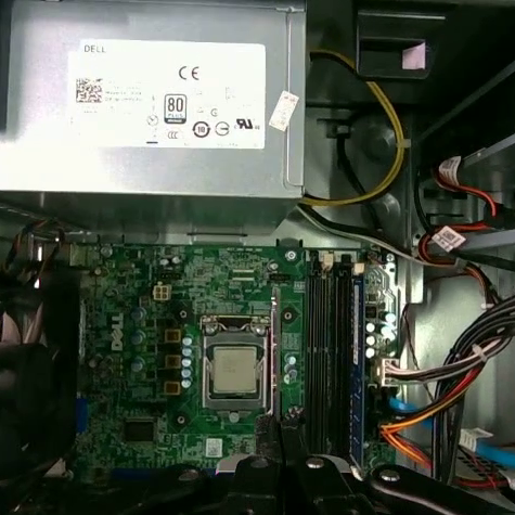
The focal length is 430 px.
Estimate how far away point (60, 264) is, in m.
0.271
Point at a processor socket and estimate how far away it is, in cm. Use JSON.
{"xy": [232, 375], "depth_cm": 30.2}
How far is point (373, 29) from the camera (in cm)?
17.5
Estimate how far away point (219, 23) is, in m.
0.170
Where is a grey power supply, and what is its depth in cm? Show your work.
Position in the image: (125, 131)
Opposite edges: (8, 116), (303, 116)
Apparent size = 303 - 8 = 295 px
Real size ≈ 11.6 cm
Depth = focal length * real size / apparent size = 430 * 11.6 / 295 = 16.9 cm
